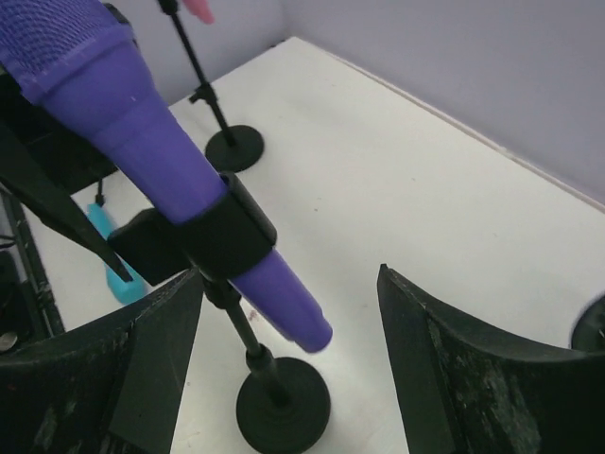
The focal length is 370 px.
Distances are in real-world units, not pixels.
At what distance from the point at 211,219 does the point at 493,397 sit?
15.3 cm

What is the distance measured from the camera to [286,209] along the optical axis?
0.608 metres

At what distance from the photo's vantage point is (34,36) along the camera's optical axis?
15.1 cm

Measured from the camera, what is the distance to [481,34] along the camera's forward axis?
0.537 m

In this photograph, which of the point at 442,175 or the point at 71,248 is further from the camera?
the point at 71,248

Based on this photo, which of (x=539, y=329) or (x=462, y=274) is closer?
(x=539, y=329)

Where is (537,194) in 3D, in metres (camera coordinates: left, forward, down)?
(-0.347, 0.549, -0.052)

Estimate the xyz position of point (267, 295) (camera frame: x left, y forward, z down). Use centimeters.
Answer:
(2.2, 21.7, 3.9)

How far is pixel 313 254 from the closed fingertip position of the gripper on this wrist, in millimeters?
404

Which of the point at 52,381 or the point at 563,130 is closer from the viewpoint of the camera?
the point at 52,381

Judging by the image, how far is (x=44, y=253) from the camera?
639 mm

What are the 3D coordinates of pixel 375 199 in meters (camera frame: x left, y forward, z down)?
(-0.113, 0.592, -0.048)

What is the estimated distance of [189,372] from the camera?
483mm

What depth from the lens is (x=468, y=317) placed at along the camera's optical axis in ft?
0.308

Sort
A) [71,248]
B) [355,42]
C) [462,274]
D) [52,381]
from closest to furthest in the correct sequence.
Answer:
[52,381] → [462,274] → [71,248] → [355,42]

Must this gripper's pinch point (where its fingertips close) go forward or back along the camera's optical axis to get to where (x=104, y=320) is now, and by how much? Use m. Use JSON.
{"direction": "back", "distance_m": 0.054}

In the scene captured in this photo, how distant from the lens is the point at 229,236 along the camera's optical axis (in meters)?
0.194

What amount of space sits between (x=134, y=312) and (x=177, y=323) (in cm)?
2.3

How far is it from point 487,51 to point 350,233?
1.108 feet

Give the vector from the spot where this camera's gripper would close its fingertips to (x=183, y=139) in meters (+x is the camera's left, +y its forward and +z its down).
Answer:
(0.054, 0.035, -0.064)

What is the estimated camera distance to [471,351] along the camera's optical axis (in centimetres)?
6.9

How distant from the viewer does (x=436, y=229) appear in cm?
54.4

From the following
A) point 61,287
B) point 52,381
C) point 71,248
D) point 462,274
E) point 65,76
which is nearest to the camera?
point 52,381

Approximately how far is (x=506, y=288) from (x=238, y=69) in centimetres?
72.4

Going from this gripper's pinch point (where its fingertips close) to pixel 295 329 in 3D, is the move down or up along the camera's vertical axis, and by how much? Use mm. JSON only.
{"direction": "down", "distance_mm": 43}

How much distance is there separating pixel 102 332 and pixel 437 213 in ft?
1.759

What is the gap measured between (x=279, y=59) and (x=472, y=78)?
451 mm
